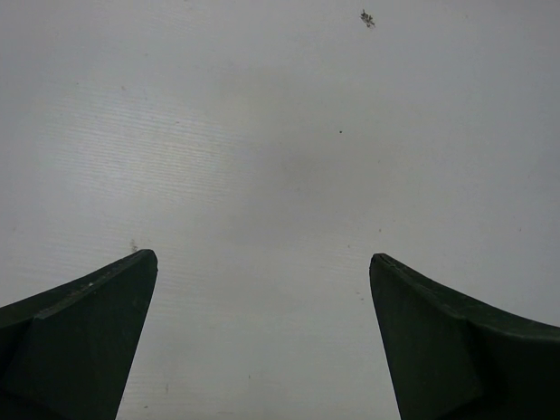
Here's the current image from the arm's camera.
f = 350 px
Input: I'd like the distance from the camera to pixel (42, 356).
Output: 77 millimeters
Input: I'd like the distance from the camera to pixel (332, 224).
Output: 358 millimeters
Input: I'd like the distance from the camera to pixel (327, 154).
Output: 370 millimeters
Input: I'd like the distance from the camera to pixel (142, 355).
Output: 297 millimeters
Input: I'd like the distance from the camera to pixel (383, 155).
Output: 385 millimeters
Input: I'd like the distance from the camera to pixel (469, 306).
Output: 89 millimeters
